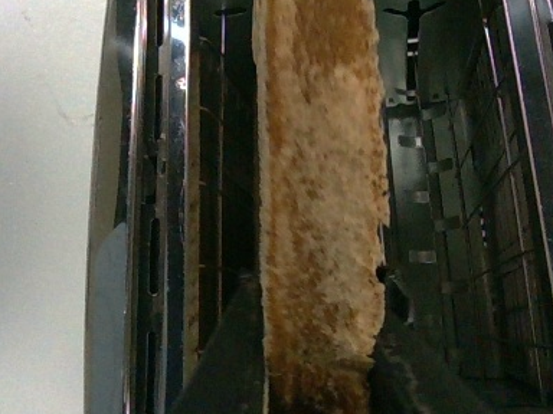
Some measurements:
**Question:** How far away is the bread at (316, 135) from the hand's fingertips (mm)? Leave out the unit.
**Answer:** 31

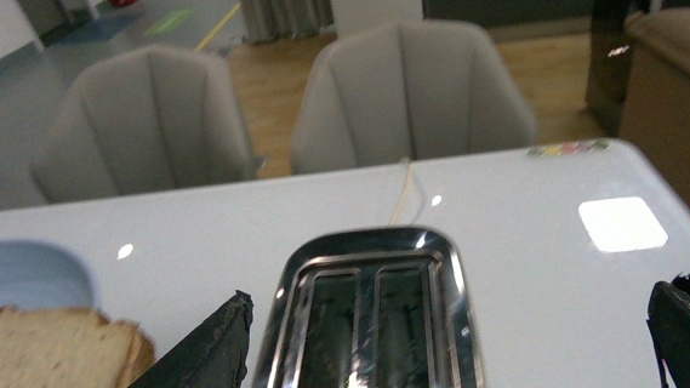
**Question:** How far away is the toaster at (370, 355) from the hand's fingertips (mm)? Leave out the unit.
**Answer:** 249

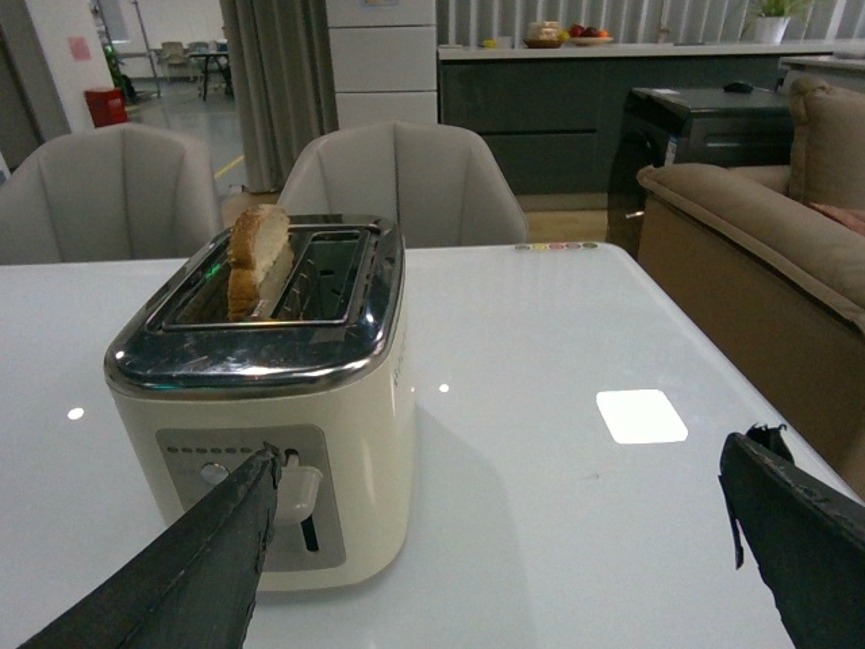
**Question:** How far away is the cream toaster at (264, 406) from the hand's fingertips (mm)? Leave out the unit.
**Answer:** 176

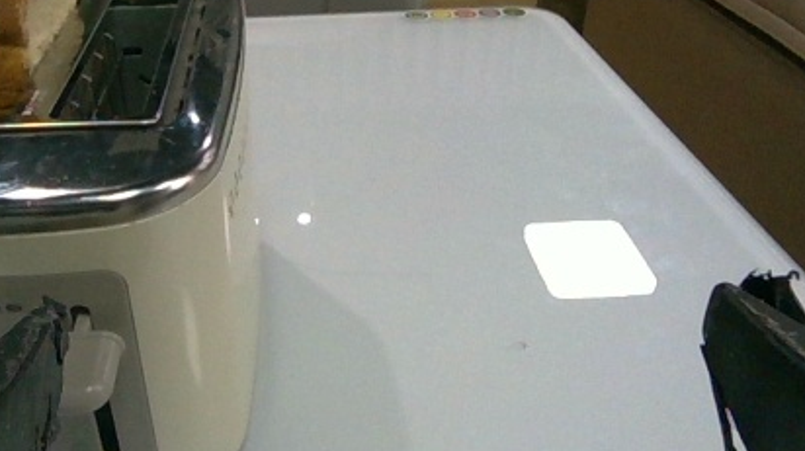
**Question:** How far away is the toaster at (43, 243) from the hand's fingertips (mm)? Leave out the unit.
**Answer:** 176

